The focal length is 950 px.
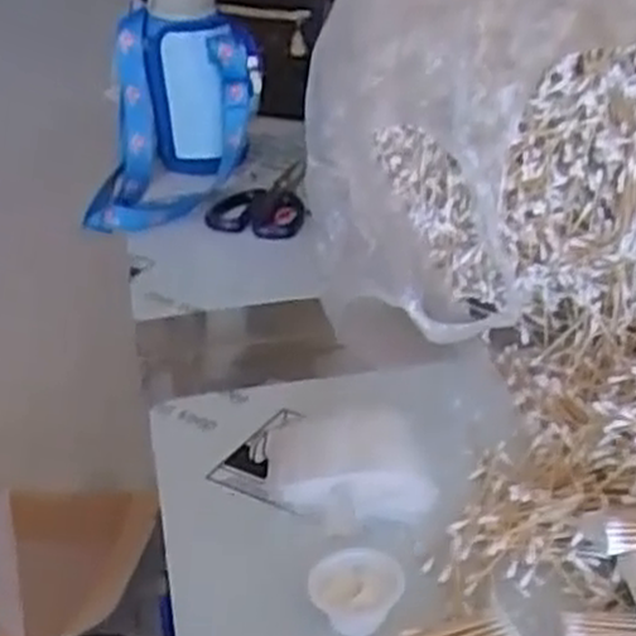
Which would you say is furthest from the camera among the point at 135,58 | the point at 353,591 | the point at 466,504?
the point at 135,58

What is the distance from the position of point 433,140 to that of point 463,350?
0.536 feet

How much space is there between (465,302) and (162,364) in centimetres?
24.8

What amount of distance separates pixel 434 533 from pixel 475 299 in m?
0.243

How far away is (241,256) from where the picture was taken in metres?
0.923

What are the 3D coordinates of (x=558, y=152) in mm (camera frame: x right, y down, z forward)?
(182, -125, 725)

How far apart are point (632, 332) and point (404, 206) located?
0.211 m

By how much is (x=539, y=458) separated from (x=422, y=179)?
0.842ft

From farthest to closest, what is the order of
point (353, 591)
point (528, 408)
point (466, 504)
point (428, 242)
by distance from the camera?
point (428, 242) > point (528, 408) > point (466, 504) > point (353, 591)

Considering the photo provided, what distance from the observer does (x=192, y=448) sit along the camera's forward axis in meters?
0.690

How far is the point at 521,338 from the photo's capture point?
769mm

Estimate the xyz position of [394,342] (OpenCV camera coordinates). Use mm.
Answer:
(62, 20, 775)

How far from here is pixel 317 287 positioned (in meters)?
0.811

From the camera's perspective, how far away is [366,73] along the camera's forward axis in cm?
79.5

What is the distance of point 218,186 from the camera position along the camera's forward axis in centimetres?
105.1

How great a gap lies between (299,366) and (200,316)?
0.126 m

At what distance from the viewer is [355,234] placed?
30.21 inches

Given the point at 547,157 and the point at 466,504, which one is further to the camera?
the point at 547,157

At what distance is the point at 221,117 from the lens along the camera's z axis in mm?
1039

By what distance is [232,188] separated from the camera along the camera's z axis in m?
1.045

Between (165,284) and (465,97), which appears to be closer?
(465,97)

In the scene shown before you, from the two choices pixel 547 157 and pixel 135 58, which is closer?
pixel 547 157

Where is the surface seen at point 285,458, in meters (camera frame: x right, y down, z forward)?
(-0.022, 0.098, 0.667)
